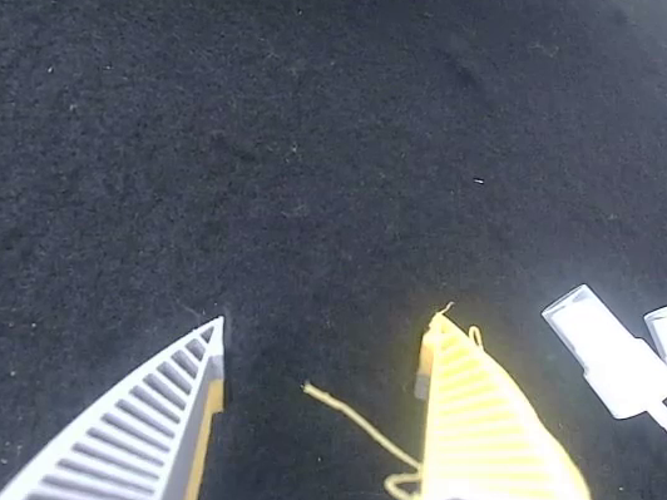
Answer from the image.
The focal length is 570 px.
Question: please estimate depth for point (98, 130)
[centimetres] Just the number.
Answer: 17.1

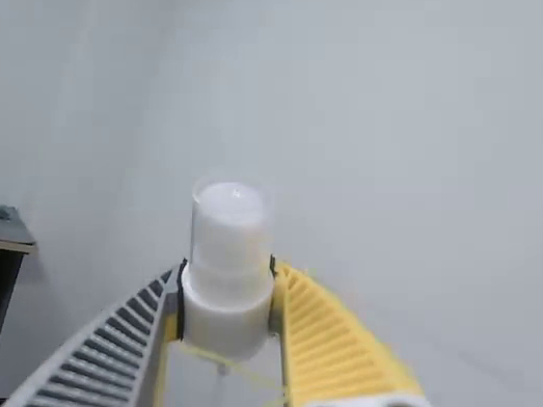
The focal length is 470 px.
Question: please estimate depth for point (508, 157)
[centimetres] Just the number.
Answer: 62.4

